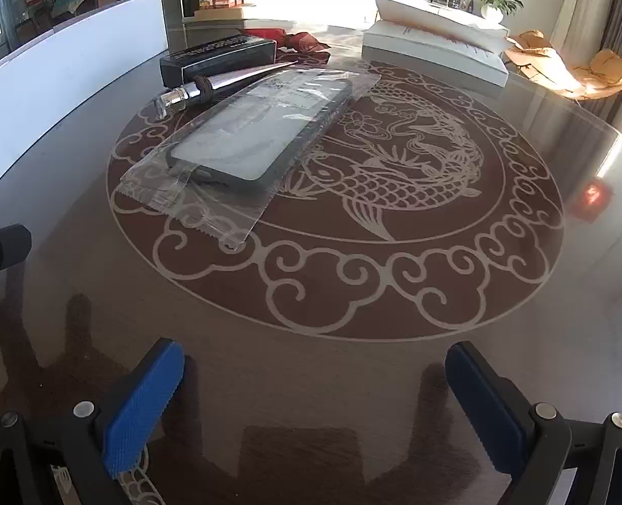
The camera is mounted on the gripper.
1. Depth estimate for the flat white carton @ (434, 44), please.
32.5 centimeters
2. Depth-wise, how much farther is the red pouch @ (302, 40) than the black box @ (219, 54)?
7.1 centimeters
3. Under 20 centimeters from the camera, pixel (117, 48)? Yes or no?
No
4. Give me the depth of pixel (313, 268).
14.1 centimeters
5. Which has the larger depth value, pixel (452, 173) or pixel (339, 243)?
Pixel (452, 173)
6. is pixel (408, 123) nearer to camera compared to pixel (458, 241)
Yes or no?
No
